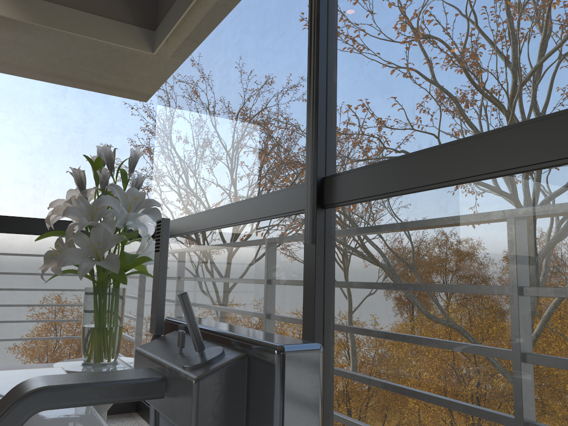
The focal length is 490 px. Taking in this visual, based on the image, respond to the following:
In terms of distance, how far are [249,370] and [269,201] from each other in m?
1.15

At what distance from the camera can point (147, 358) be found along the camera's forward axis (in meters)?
0.69

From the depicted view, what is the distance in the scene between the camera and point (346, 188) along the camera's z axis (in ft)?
4.36

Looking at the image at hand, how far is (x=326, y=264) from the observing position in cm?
451

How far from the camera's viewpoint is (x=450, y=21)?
2.77 meters

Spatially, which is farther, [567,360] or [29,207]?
[29,207]

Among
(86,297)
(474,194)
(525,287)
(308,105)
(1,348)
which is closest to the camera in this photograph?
(308,105)

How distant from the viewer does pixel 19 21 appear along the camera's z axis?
24.6ft

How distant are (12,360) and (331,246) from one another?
3.09 m

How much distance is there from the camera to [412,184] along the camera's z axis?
1.12 metres

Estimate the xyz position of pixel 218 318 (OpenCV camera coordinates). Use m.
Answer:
(-2.73, 4.57, 20.43)

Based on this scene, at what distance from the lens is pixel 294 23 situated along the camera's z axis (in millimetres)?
3529

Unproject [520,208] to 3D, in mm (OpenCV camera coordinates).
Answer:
(1893, 6, 3944)

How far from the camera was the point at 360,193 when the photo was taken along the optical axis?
4.19 ft

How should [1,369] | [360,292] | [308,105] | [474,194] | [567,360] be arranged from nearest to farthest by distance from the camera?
[308,105] → [474,194] → [360,292] → [567,360] → [1,369]

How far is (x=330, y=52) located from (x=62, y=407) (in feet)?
15.4

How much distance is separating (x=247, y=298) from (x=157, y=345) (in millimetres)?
2769

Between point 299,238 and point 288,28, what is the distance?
2.15 meters

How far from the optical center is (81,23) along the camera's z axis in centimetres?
291

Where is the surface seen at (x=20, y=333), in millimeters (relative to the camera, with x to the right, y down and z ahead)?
(-2476, 1179, 4618)

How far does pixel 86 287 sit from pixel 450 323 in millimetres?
11343

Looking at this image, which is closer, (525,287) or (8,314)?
(525,287)

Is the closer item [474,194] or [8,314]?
[474,194]
